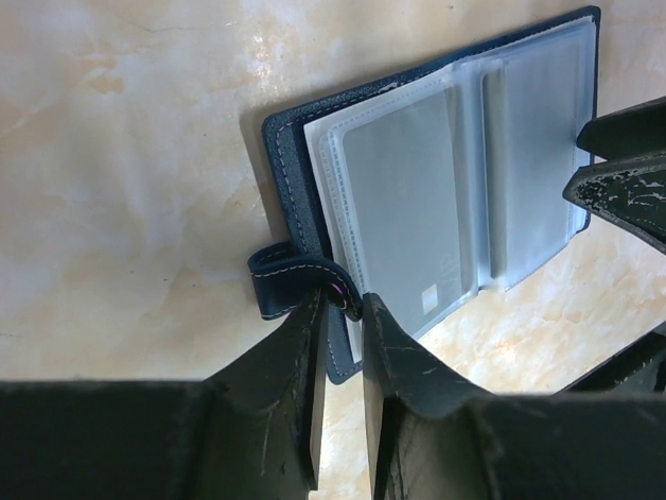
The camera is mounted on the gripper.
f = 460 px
Query: Give the along-axis distance from the fingertip plane to the card holder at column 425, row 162. Use a full sentence.
Result: Along the gripper's pointing direction, the card holder lies ahead of the fingertips by 42 millimeters.
Query: How far do I need to slide sideways to line up with the card holder? Use a full sentence.
Result: Measured left/right from the fingertips, the card holder sits 29 millimeters to the right.
